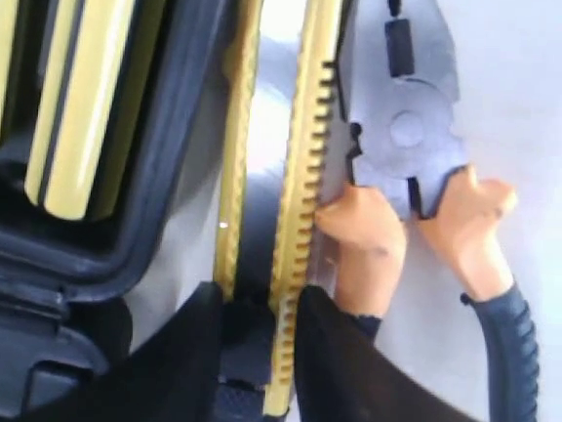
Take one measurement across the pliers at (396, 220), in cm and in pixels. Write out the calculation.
True size ~ 4.2 cm
Edges: (324, 231), (514, 204)
Apparent size = sqrt((514 - 324)**2 + (231 - 204)**2) = 192 px
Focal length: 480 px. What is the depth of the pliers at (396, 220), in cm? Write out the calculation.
Depth = focal length * true size / apparent size = 480 * 4.2 / 192 = 10.5 cm
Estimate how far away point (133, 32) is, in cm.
9.2
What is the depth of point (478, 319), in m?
0.132
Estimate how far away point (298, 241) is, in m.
0.113
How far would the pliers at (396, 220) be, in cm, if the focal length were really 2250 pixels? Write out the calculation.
Depth = focal length * true size / apparent size = 2250 * 4.2 / 192 = 49.2 cm
